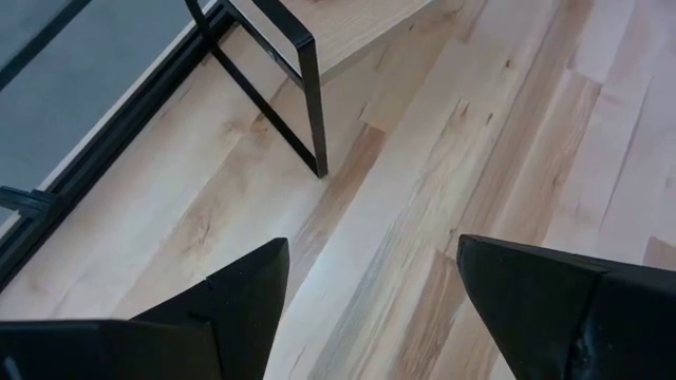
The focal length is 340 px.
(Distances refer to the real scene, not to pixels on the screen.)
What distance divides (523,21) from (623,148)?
0.187 m

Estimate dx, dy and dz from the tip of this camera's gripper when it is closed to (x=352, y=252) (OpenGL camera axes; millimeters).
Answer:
(0, -37, -208)

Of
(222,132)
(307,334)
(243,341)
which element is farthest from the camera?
(222,132)

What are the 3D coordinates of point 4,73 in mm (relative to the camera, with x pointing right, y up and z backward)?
(-1315, 466, -1324)

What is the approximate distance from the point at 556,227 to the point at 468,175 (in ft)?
0.313

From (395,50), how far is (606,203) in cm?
27.4

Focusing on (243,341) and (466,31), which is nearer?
(243,341)

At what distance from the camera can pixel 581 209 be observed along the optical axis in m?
0.333

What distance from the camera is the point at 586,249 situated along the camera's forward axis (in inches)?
12.57

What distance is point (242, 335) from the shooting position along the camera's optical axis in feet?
0.232

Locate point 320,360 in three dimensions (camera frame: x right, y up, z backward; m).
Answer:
(-0.017, -0.141, -0.286)

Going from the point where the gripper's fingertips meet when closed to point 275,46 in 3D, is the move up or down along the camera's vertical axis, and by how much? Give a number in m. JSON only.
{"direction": "up", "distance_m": 0.106}

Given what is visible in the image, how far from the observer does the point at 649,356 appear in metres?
0.048

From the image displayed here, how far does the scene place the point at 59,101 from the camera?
1.292 metres

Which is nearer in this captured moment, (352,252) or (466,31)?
(352,252)

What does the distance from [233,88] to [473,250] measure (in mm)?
346

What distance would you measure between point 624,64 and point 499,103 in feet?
0.544

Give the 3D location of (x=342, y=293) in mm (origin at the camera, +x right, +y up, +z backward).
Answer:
(1, -91, -305)

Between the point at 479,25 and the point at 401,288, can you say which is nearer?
the point at 401,288

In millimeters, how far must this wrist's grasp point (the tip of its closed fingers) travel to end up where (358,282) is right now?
208

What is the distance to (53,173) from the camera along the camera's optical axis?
1.053 ft

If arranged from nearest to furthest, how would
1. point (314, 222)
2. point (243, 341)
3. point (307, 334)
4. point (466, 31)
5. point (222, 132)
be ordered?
point (243, 341), point (307, 334), point (314, 222), point (222, 132), point (466, 31)

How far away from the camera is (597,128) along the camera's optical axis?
0.364 metres

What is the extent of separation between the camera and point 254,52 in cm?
39.1

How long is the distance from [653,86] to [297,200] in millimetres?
420

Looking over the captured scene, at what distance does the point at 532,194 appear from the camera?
1.110 ft

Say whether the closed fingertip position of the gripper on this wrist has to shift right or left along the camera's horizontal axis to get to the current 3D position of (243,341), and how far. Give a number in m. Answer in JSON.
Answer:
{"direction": "left", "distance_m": 0.030}
